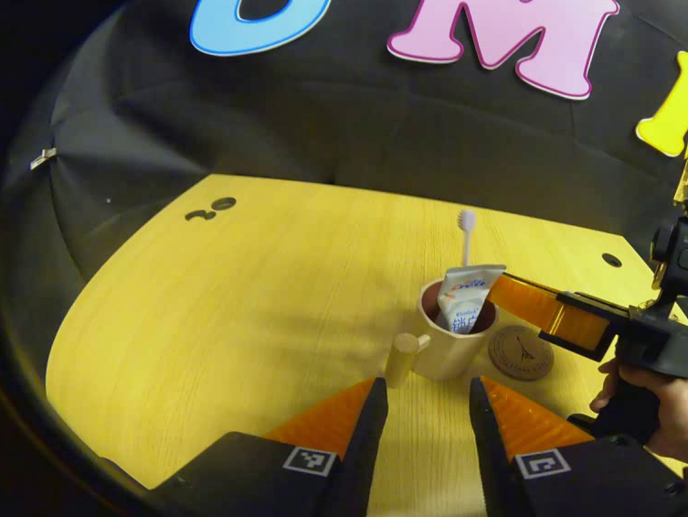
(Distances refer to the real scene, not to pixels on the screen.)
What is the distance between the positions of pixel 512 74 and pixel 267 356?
1.850ft

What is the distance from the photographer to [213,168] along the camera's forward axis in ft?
2.174

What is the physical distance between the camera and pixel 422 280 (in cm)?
39.7

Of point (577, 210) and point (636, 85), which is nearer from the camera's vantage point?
point (636, 85)

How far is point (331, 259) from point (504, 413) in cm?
35.7

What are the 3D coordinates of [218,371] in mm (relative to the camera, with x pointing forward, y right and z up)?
(284, -149, -136)

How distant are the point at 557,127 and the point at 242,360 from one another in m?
0.611

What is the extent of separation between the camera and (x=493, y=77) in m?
0.337

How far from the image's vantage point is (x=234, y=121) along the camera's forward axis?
0.538 m

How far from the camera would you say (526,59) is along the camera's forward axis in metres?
0.286

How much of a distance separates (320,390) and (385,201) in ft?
1.402

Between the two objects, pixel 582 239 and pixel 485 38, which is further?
pixel 582 239

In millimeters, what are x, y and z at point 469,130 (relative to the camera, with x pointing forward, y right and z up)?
(430, 203, 257)

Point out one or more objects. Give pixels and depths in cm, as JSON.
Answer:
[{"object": "cup", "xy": [452, 345], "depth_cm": 22.9}, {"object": "desk", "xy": [243, 300], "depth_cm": 36.6}, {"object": "coaster", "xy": [520, 352], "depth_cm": 28.8}]

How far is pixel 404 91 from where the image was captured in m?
0.412

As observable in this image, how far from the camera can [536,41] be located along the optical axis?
253 mm

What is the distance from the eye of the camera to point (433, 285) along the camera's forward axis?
0.258 m

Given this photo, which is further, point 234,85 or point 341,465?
point 234,85
